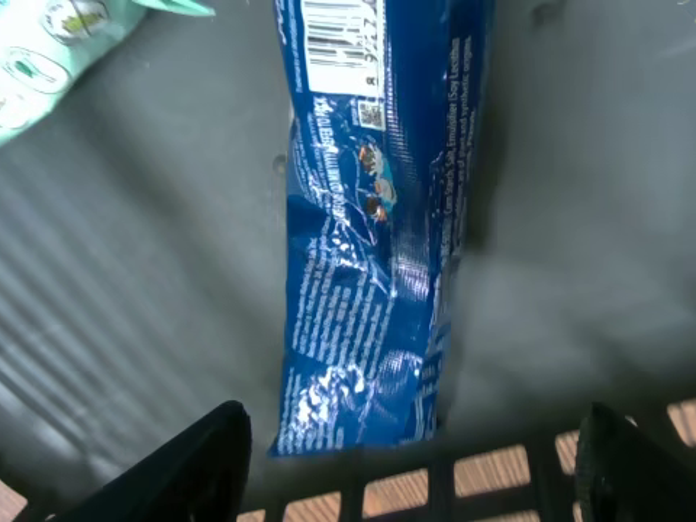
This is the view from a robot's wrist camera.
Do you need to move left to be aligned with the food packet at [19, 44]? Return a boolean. true
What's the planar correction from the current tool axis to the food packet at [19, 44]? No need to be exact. left by 8 centimeters / up by 7 centimeters
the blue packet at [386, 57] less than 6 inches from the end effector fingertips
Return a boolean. true
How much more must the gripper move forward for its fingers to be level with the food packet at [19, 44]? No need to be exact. approx. 4 centimeters
